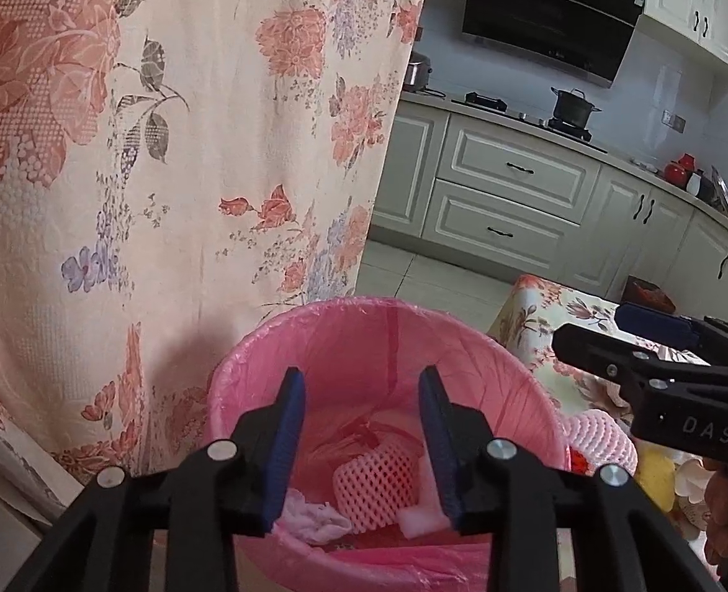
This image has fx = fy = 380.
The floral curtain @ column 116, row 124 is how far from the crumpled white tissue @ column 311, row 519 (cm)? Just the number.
34.5

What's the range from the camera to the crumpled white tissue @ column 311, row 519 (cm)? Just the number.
31.4

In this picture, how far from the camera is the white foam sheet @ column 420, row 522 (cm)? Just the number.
30.6

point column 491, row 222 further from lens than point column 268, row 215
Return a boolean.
true

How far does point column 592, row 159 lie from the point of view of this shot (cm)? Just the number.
142.5

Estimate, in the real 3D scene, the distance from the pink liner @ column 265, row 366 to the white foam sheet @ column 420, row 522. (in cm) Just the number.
20.1

